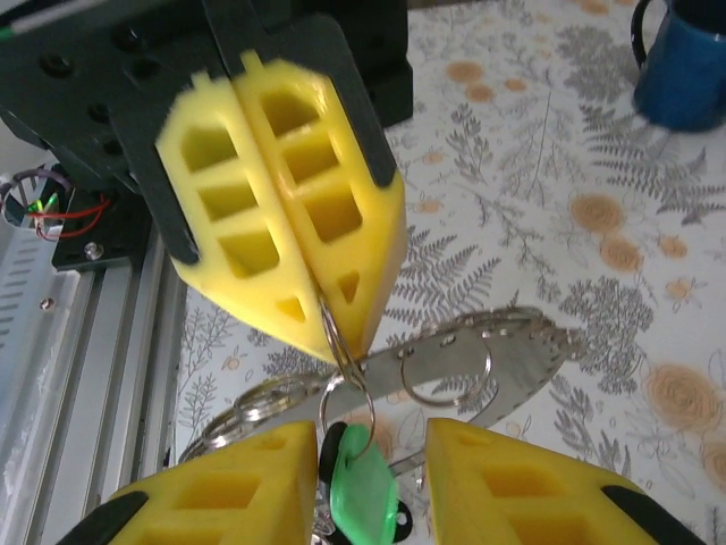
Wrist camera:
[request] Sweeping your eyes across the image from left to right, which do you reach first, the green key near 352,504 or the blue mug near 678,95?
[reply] The green key.
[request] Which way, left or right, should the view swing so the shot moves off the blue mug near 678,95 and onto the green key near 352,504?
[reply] Left.
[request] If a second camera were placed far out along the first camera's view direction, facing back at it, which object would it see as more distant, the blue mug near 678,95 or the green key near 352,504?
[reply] The green key.
